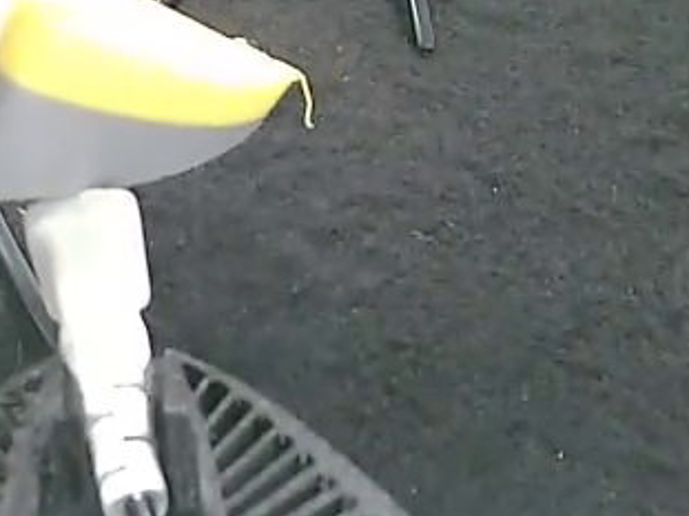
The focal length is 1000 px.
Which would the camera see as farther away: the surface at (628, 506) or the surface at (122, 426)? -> the surface at (628, 506)
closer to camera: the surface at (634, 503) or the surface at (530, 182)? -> the surface at (634, 503)
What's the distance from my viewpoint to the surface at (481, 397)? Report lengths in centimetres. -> about 21.5 centimeters
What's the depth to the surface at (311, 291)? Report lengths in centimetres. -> about 21.8 centimeters
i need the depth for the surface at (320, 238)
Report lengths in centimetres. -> about 22.4 centimeters
